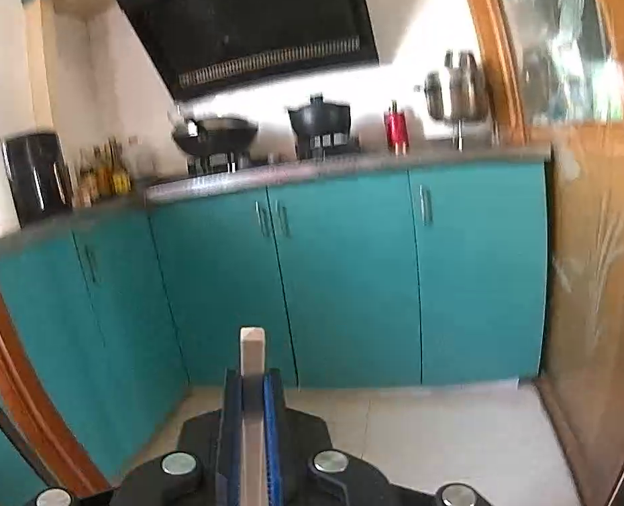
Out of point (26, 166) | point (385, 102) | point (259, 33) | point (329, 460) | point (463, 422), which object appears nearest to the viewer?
point (329, 460)

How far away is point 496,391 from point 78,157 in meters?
1.871

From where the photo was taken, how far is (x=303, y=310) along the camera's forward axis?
4.206 ft

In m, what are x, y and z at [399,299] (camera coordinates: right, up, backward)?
(0.266, -0.136, -1.222)

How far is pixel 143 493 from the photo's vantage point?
2.38 inches

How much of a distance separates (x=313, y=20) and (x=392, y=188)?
29.08 inches

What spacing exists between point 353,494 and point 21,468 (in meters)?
0.938

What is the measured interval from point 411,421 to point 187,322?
0.817 m

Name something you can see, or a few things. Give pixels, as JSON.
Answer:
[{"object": "pale chopstick", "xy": [250, 447]}]

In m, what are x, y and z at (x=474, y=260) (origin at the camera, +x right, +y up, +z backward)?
(0.482, -0.016, -1.152)

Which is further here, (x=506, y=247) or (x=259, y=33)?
(x=259, y=33)

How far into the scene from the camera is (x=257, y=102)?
1.598 metres

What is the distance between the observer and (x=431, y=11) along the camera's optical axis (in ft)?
4.685

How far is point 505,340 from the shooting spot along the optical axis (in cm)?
120.1

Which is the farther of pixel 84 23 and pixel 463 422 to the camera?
pixel 84 23

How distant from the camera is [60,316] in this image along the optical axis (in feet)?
2.804

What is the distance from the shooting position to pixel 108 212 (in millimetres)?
1079

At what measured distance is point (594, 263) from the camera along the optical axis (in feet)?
2.751
